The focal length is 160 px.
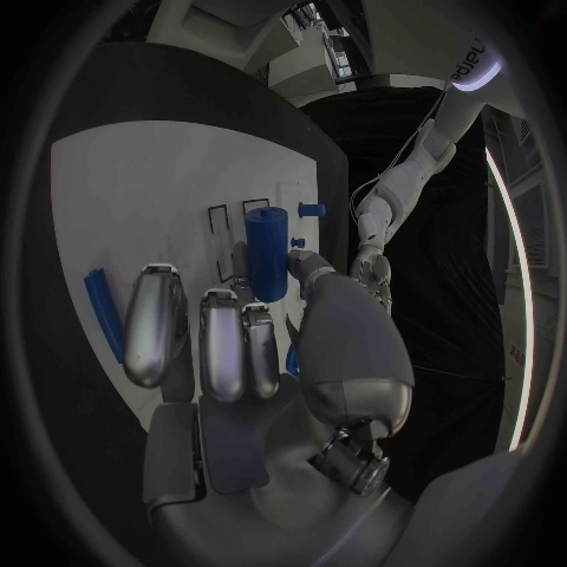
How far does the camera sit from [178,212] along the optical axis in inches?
4.21

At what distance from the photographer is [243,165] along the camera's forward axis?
153 mm

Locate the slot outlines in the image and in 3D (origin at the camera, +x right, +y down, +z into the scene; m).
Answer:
(221, 242), at (-0.053, -0.029, 0.137)

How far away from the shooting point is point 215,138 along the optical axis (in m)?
0.120

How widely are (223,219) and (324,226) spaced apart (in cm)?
30.0

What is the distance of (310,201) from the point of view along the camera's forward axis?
28.8cm

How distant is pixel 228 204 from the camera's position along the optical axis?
0.454 ft

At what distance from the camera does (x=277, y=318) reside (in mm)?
243

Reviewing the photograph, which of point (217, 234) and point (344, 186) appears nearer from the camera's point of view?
point (217, 234)

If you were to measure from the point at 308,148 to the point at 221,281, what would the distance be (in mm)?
275

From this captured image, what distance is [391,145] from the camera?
0.843 meters

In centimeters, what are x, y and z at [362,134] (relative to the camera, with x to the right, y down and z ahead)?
(64.4, -92.7, 93.1)

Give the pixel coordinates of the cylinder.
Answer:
(268, 252)

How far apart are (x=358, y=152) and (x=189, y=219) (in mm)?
1345

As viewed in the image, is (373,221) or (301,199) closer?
(301,199)

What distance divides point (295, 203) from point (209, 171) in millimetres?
150

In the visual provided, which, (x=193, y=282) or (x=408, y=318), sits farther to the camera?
(x=408, y=318)

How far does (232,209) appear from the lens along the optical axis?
0.457ft

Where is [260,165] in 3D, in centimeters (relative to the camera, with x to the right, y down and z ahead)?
(-2.3, -11.4, 17.3)
